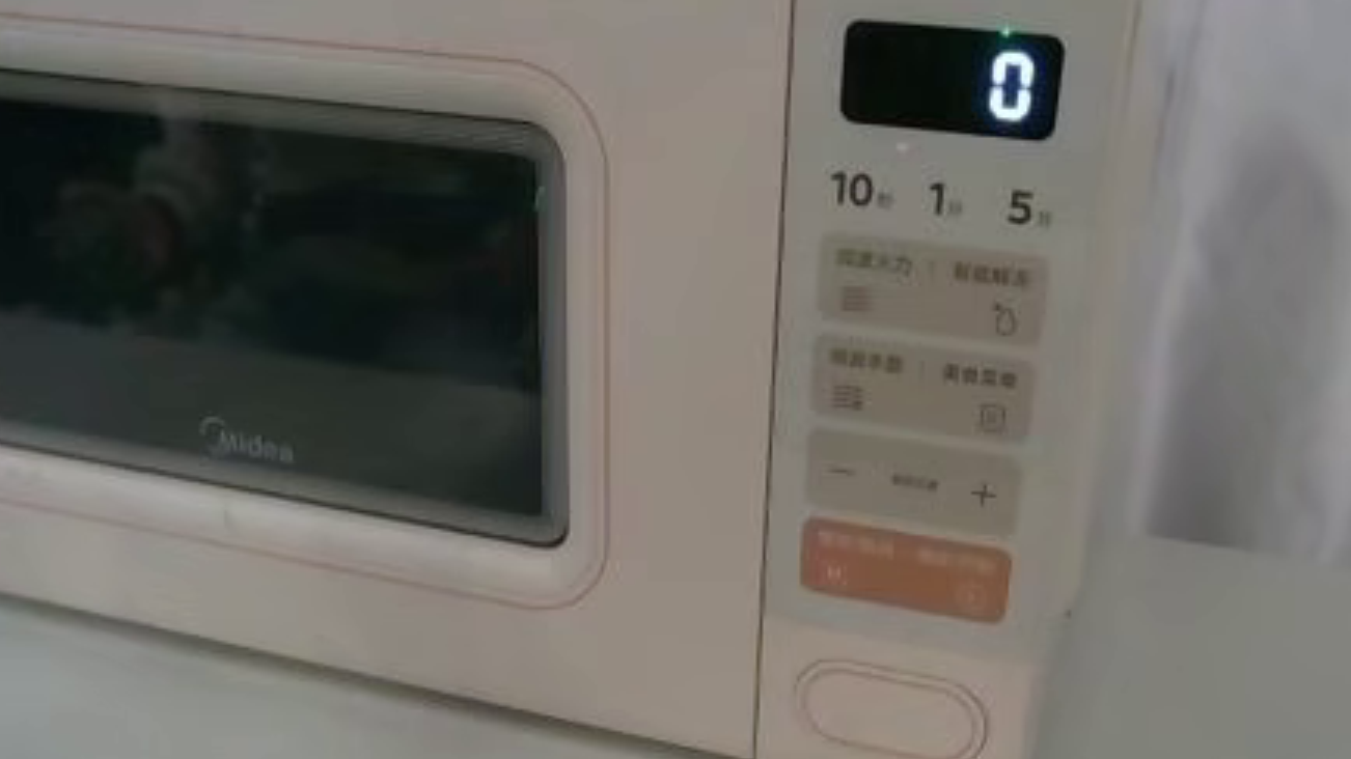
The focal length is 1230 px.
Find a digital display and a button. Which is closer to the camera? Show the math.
Digital display: at (932, 79), depth ≈ 29.1 cm
Button: at (885, 710), depth ≈ 35.7 cm
Compare the depths: 29.1 < 35.7
Closer: digital display
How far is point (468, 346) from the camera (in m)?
0.357
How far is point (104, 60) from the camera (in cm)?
34.4
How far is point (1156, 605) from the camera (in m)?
0.524
